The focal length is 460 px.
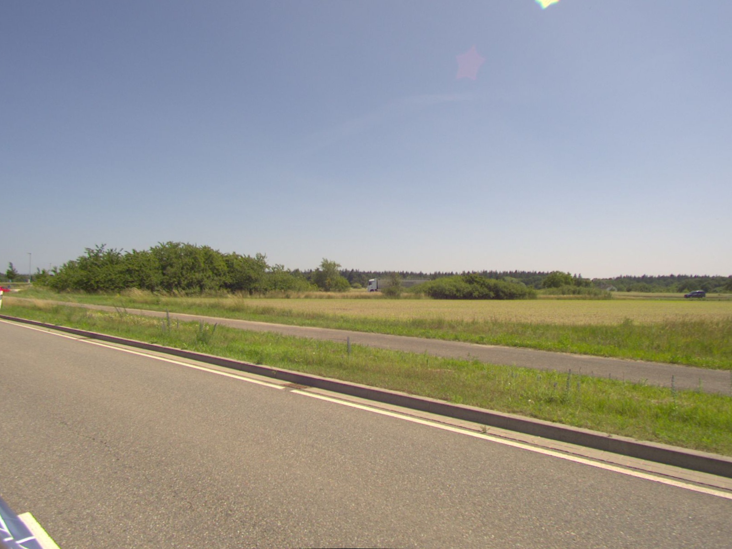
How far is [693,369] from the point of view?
8523 mm

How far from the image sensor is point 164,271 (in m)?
69.0

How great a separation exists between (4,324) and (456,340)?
54.9ft

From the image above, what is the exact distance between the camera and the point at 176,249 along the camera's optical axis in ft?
234

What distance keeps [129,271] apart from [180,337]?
64.2m

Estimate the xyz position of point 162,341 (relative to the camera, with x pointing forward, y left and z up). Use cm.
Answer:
(1098, 499, -159)

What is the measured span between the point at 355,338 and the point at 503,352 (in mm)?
4040

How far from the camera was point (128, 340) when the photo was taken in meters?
11.3

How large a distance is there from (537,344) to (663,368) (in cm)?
312

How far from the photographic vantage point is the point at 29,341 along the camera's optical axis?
1154 centimetres

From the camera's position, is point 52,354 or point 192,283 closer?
point 52,354

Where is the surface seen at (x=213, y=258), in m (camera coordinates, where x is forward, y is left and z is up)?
(72.17, 24.40, 2.48)

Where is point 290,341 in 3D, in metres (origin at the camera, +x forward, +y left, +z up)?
(11.67, 1.95, -1.67)

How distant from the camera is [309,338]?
12210 millimetres

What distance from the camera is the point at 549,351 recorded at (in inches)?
427

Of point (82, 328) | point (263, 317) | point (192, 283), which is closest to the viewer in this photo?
point (82, 328)

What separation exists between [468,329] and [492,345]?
2.63m

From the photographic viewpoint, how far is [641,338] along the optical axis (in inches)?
455

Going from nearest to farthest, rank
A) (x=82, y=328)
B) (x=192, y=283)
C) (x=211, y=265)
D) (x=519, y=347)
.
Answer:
(x=519, y=347) < (x=82, y=328) < (x=192, y=283) < (x=211, y=265)

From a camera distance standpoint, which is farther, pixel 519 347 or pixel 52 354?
pixel 519 347

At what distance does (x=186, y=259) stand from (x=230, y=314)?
2076 inches

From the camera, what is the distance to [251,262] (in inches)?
2879

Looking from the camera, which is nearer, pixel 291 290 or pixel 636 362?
pixel 636 362
